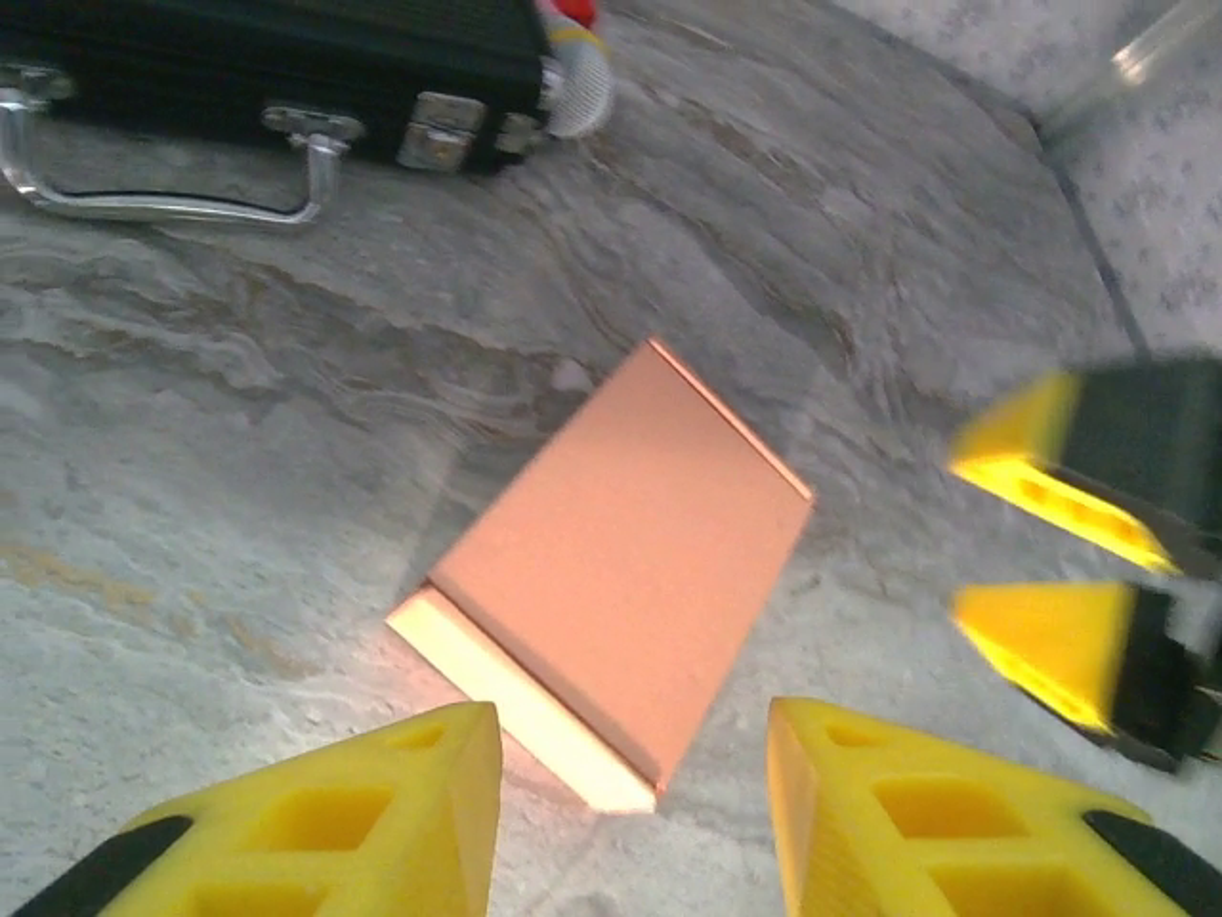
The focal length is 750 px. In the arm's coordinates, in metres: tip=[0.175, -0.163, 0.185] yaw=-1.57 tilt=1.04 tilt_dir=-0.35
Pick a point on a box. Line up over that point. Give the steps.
Box: at (596, 606)
Where the gripper would land: (341, 814)
Gap right in the picture ~ 0.063 m
Gap up in the picture ~ 0.064 m
Picture right, in the arm's axes = (cos(yaw), sin(yaw)) = (cos(-1.57), sin(-1.57)) = (0.001, -1.000)
Picture up, in the arm's axes = (-sin(yaw), cos(yaw)) = (1.000, 0.001)
Move = gap right * picture right + gap up * picture up = 0.063 * (0.001, -1.000) + 0.064 * (1.000, 0.001) = (0.064, -0.063) m
New position = tip + move = (0.175, -0.163) + (0.064, -0.063) = (0.239, -0.226) m
Distance to move = sqrt(0.064**2 + (-0.063)**2) = 0.090 m
Lined up before moving (within 0.02 m)? 0.090 >= 0.02, so no
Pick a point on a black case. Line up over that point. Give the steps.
Black case: at (447, 81)
Where the gripper would land: (341, 814)
Gap right in the picture ~ -0.019 m, ignoring height (the point only appears right of the landing spot because of the viewpoint)
Gap up in the picture ~ 0.259 m
Picture right, in the arm's axes = (cos(yaw), sin(yaw)) = (cos(-1.57), sin(-1.57)) = (0.001, -1.000)
Picture up, in the arm's axes = (-sin(yaw), cos(yaw)) = (1.000, 0.001)
Move = gap right * picture right + gap up * picture up = -0.019 * (0.001, -1.000) + 0.259 * (1.000, 0.001) = (0.259, 0.019) m
New position = tip + move = (0.175, -0.163) + (0.259, 0.019) = (0.434, -0.144) m
Distance to move = sqrt(0.259**2 + 0.019**2) = 0.260 m
Lined up before moving (within 0.02 m)? 0.260 >= 0.02, so no
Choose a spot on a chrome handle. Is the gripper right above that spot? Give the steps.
Chrome handle: at (325, 134)
Where the gripper would land: (341, 814)
Gap right in the picture ~ -0.056 m
Gap up in the picture ~ 0.236 m
Picture right, in the arm's axes = (cos(yaw), sin(yaw)) = (cos(-1.57), sin(-1.57)) = (0.001, -1.000)
Picture up, in the arm's axes = (-sin(yaw), cos(yaw)) = (1.000, 0.001)
Move = gap right * picture right + gap up * picture up = -0.056 * (0.001, -1.000) + 0.236 * (1.000, 0.001) = (0.236, 0.056) m
New position = tip + move = (0.175, -0.163) + (0.236, 0.056) = (0.411, -0.107) m
Distance to move = sqrt(0.236**2 + 0.056**2) = 0.243 m
Lined up (within 0.02 m)? 0.243 >= 0.02, so no
